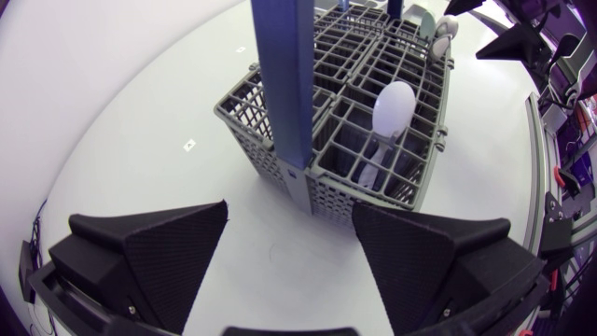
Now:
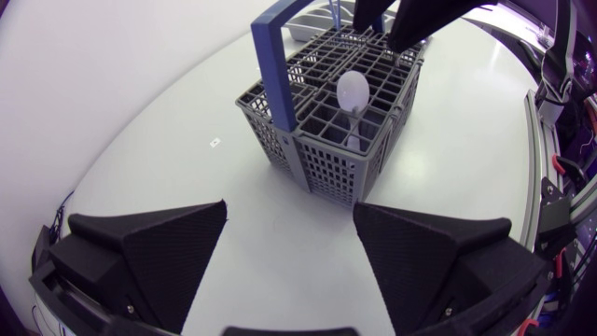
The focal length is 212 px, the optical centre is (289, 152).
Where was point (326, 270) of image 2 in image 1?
[333, 302]
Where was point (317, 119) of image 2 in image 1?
[341, 147]
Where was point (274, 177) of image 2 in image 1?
[266, 193]
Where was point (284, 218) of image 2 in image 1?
[281, 246]
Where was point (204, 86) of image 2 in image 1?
[177, 73]
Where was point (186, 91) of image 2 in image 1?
[156, 79]
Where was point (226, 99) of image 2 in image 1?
[202, 89]
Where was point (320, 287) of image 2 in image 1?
[326, 319]
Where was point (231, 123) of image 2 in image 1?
[209, 121]
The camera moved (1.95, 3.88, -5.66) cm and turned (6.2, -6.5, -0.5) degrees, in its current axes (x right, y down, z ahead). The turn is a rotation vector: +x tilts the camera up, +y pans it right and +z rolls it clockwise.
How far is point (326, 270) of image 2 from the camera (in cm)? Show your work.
Same point in image 1: (333, 302)
Lens distortion: too large to triangulate
Depth by eye ≈ 20.4 cm
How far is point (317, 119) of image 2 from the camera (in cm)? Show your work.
Same point in image 1: (341, 147)
Lens distortion: small
With the camera's turn undone = (341, 147) rotated by (-6.2, 6.5, 0.5) degrees = (368, 171)
Shift in y = 171 - 119 = 52 px
Pixels from centre = 171 - 152 = 19 px
Depth = (focal length · move down - pixels from centre · move ahead) / shift = (212 · 3.88 - 19 · (-5.66)) / 52 = (822.56 - (-107.54)) / 52 = 930.1 / 52 = 17.9 cm
